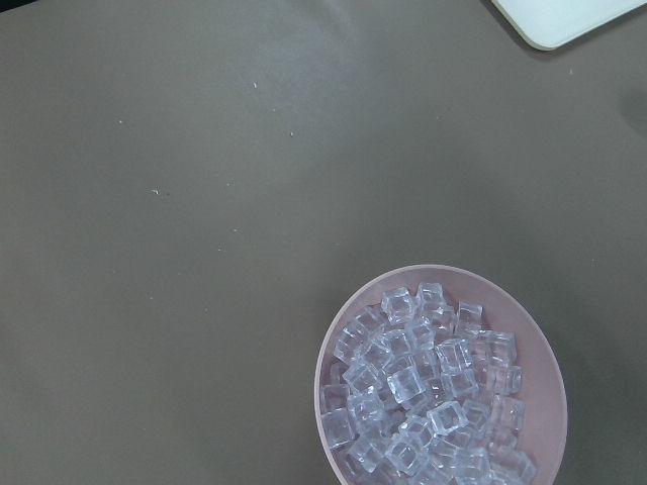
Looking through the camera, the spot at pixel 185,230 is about 45.2 cm away.
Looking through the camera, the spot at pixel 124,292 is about 42.2 cm away.
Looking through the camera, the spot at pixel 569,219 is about 54.1 cm away.
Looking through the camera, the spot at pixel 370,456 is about 35.6 cm away.
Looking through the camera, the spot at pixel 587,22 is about 66.3 cm away.
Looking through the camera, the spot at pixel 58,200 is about 43.8 cm away.
